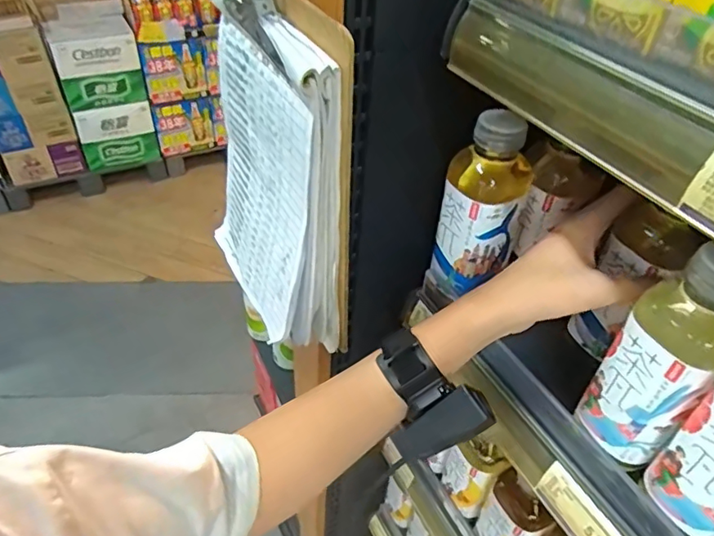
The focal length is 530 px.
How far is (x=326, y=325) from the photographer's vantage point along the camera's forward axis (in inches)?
19.72

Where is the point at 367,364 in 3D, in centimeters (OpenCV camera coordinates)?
(0.8, 7.5, 41.4)

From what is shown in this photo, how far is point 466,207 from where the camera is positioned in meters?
0.454

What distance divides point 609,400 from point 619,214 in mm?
141

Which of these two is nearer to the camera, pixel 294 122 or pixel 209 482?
pixel 209 482

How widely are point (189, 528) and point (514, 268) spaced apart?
10.86 inches

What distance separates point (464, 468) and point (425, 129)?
1.181 ft

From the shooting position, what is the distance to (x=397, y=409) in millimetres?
415

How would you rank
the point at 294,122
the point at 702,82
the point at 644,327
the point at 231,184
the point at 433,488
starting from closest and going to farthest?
the point at 702,82
the point at 644,327
the point at 294,122
the point at 231,184
the point at 433,488

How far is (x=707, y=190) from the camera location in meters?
0.250

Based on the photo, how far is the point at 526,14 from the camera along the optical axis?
0.341m

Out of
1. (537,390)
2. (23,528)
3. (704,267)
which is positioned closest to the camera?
(23,528)

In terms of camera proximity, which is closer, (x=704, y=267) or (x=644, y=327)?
(x=704, y=267)

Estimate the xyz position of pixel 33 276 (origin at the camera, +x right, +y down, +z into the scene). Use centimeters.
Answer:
(-151.9, 4.1, 247.6)

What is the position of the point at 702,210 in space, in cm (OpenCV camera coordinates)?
(16.1, -2.7, 25.3)

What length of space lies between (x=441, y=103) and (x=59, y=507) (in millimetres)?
460

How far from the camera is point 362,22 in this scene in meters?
0.398

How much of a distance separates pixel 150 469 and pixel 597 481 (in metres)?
0.316

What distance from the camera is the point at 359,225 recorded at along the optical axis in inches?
20.52

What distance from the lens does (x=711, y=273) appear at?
313 mm

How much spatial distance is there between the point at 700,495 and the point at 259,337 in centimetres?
95.6

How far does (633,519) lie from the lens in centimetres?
38.1

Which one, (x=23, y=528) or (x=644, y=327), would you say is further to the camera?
(x=644, y=327)
